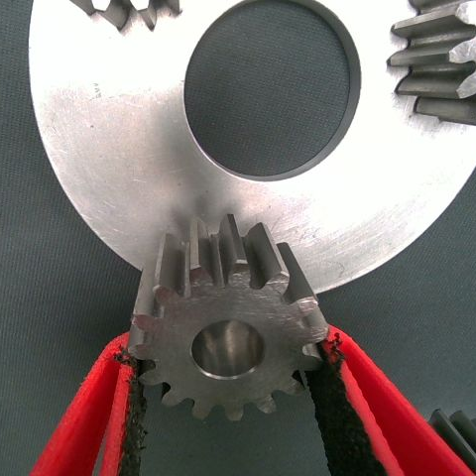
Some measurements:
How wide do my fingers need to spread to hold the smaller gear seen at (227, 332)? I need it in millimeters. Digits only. 38
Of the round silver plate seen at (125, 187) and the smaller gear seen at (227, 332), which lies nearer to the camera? smaller gear
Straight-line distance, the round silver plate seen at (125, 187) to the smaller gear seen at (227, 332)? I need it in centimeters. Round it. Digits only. 6
